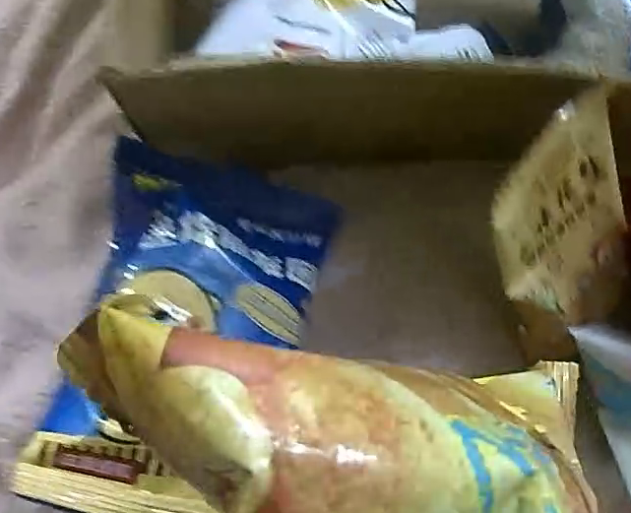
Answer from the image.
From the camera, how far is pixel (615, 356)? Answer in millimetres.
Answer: Around 154 millimetres.
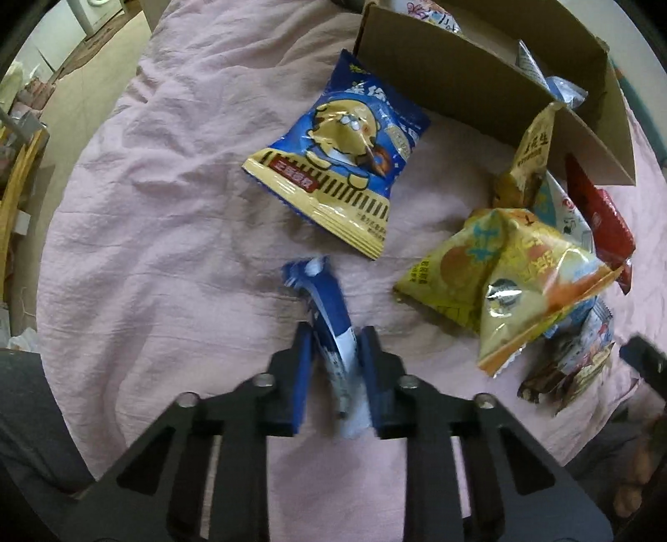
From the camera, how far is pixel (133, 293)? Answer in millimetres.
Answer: Around 107 millimetres.
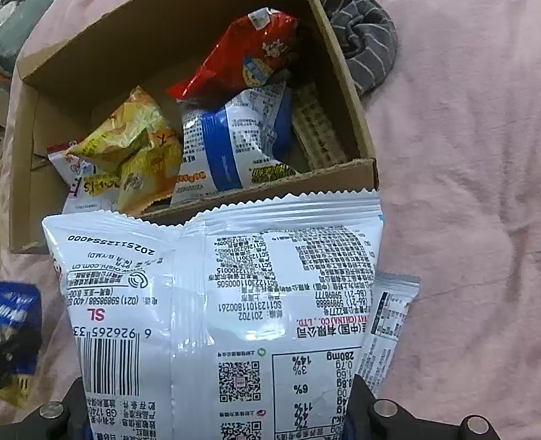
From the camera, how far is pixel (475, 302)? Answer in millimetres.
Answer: Around 169 millimetres.
